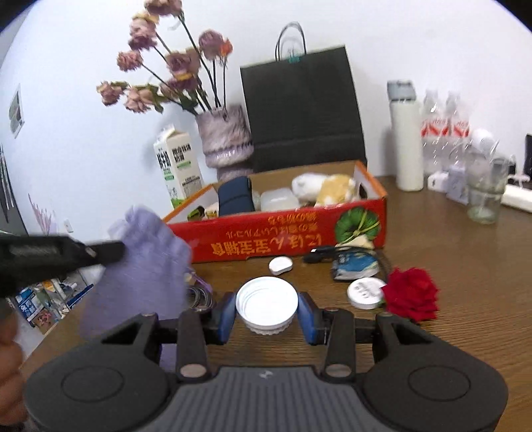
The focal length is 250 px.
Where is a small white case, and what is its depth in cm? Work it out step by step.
Location: (281, 265)
Edge pixels: (268, 269), (292, 260)
Apparent size = sqrt((292 - 268)**2 + (269 - 260)**2) = 26 px
Actual size ~ 3.0 cm
Distance from the camera = focal length * actual size / apparent size = 250 * 3.0 / 26 = 28.8 cm
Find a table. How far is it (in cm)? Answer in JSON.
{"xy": [466, 266], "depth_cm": 22.2}
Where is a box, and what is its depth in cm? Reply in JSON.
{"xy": [299, 232], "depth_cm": 30.3}
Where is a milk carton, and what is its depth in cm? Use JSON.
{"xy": [178, 165], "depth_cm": 52.8}
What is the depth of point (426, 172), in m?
0.509
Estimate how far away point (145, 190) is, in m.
0.847
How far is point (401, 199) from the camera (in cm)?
42.5
